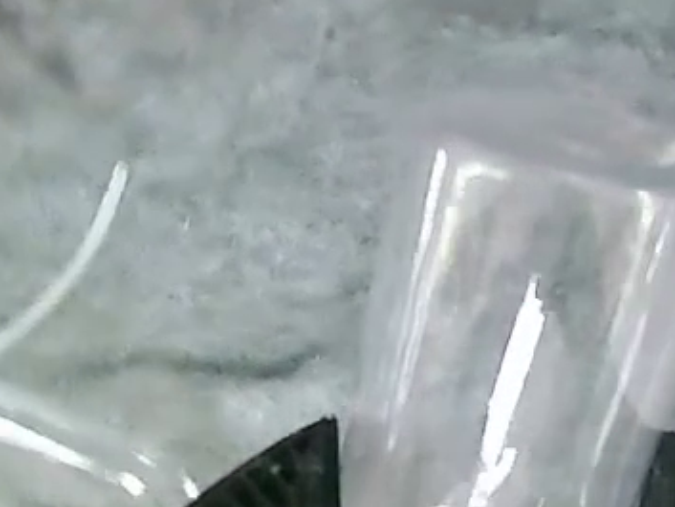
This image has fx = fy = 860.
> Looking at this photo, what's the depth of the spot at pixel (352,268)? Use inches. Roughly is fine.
It's roughly 8 in from the lens.
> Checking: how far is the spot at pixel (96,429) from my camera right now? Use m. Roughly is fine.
It's about 0.21 m away.
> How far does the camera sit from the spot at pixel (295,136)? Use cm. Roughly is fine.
Estimated at 18 cm.
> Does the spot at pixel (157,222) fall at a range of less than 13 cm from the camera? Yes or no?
no
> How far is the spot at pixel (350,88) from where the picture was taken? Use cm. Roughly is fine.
It's 18 cm away.
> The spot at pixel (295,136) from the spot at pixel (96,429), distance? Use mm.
Just about 89 mm.
